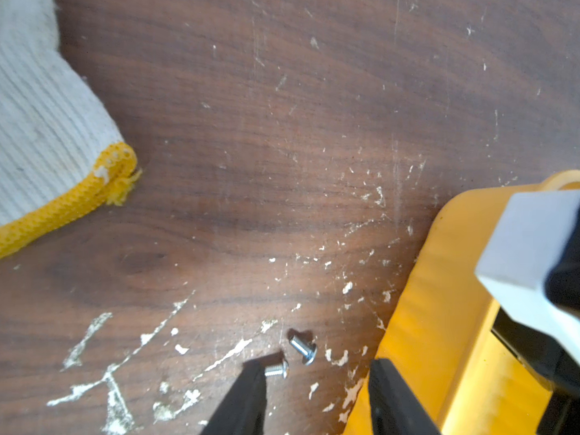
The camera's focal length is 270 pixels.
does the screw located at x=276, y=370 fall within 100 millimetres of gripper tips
Yep

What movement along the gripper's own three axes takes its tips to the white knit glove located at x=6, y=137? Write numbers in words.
One hundred six millimetres left, then sixty-nine millimetres up, then thirty-three millimetres forward

